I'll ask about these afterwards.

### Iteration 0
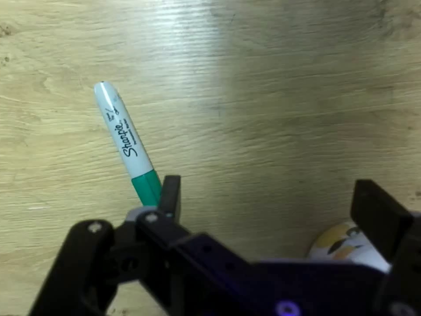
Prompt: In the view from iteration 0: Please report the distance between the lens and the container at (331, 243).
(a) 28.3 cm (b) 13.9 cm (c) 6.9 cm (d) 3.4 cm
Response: (a) 28.3 cm

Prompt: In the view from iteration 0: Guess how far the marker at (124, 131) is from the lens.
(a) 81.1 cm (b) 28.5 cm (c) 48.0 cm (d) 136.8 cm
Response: (b) 28.5 cm


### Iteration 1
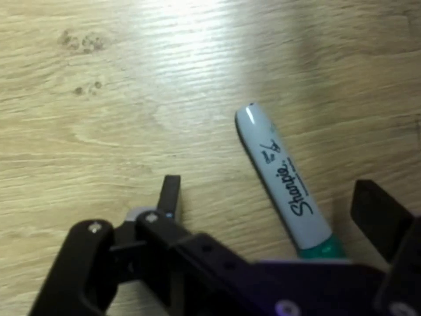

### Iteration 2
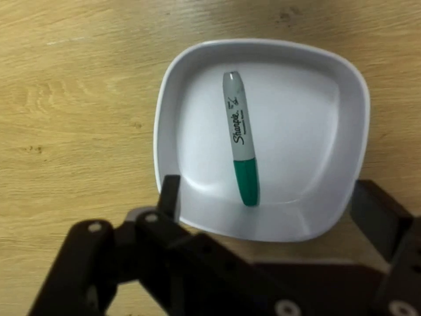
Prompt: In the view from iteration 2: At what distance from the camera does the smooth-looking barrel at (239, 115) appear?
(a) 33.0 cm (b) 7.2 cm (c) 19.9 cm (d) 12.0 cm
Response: (a) 33.0 cm

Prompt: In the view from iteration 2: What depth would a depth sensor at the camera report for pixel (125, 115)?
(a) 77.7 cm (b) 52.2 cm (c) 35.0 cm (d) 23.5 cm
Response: (c) 35.0 cm

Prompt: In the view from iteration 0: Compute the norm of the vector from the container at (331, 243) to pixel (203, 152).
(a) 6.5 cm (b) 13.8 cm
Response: (b) 13.8 cm

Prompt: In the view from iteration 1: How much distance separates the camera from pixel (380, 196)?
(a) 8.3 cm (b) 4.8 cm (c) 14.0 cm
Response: (c) 14.0 cm

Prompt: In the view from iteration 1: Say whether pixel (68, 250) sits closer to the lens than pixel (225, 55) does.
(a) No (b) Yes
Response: (b) Yes

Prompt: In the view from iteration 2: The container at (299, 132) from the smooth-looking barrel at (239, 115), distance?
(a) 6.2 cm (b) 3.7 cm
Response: (a) 6.2 cm

